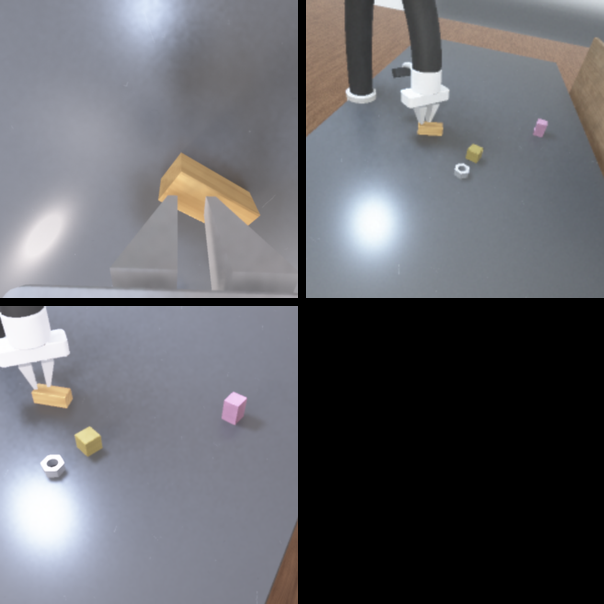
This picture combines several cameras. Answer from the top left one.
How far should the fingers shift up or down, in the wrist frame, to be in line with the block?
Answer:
Up 12 mm.
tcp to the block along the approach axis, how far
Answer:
5 mm.
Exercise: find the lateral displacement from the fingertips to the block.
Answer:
Right 7 mm.
